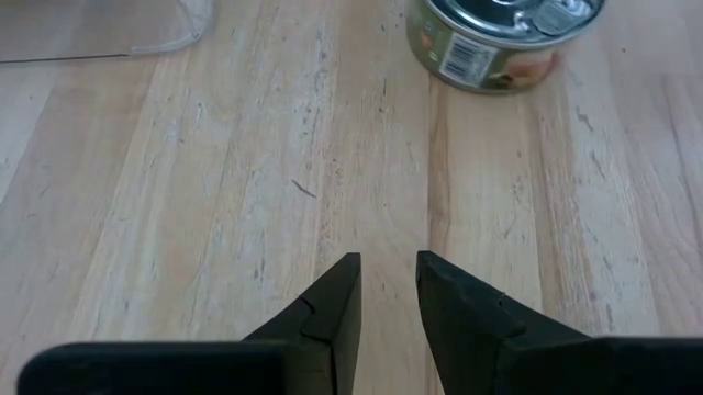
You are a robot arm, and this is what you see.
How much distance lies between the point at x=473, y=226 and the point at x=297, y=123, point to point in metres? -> 0.093
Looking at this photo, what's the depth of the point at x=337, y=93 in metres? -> 0.175
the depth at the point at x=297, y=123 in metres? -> 0.168
